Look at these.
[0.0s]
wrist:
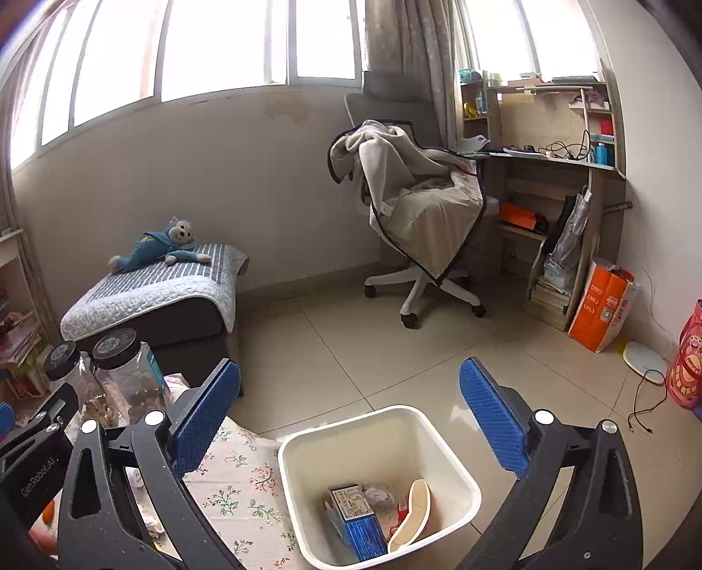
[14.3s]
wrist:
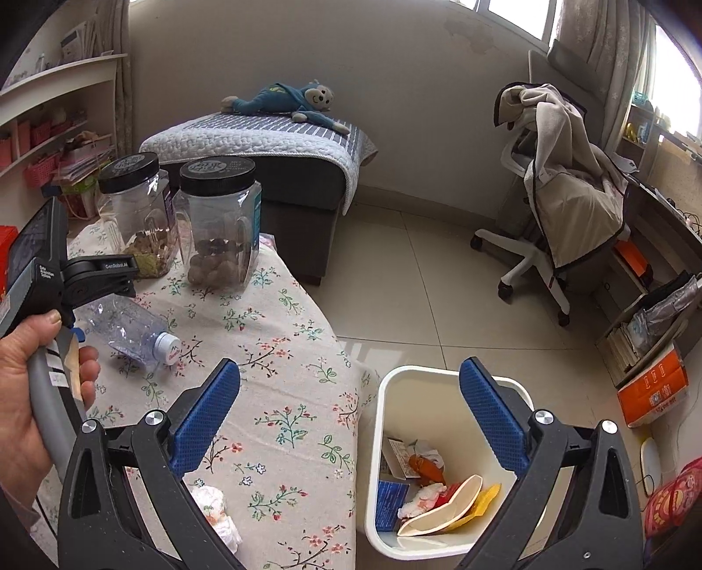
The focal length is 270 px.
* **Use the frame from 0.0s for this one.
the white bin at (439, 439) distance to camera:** 31.8 cm
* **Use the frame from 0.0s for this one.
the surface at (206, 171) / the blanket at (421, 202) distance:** 89.0 cm
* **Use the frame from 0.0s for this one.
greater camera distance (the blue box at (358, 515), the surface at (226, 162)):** the surface at (226, 162)
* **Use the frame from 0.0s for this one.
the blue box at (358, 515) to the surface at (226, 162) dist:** 126.6 cm
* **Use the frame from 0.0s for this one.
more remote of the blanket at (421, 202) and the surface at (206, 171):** the surface at (206, 171)
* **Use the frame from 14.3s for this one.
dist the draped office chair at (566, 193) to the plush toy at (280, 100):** 89.5 cm
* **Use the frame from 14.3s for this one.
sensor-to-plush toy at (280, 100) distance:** 67.0 cm
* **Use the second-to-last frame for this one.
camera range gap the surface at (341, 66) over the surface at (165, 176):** 16.3 cm
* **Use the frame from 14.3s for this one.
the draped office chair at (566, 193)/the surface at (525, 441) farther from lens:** the draped office chair at (566, 193)
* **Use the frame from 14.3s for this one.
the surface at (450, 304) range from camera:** 80.8 cm
